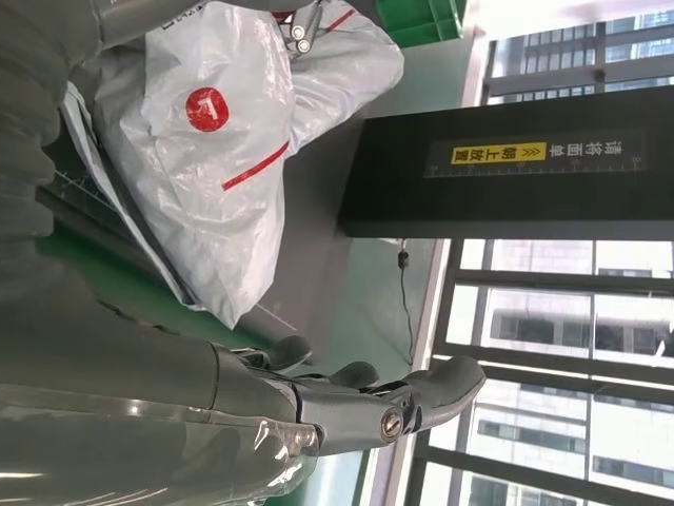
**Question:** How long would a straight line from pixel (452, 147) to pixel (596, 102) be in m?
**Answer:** Roughly 0.137 meters.

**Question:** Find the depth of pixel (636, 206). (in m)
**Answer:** Roughly 0.352 meters.

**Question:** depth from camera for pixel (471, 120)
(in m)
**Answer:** Roughly 0.458 meters.

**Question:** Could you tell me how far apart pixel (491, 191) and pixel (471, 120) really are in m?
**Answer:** Roughly 0.089 meters.

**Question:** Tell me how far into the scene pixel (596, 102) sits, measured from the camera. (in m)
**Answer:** Roughly 0.407 meters.

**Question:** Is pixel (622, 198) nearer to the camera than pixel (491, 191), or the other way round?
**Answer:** Pixel (622, 198).

